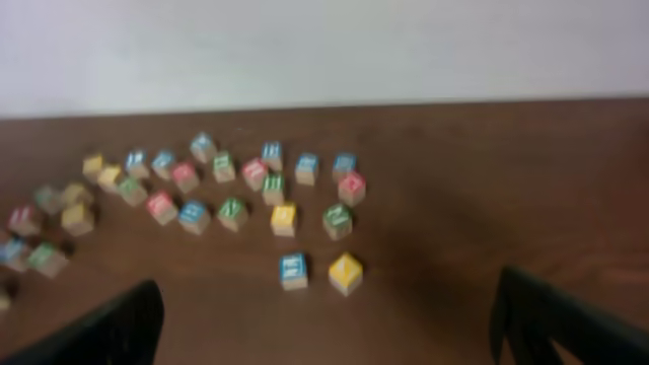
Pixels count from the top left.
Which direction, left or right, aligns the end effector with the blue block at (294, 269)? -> Left
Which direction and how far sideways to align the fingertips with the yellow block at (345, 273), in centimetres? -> Right: 2.7 cm
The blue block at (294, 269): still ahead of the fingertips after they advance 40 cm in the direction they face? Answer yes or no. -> No
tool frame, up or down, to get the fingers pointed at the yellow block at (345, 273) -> Down
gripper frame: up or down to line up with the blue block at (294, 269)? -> Down
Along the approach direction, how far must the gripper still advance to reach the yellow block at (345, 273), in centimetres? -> 24.1 cm
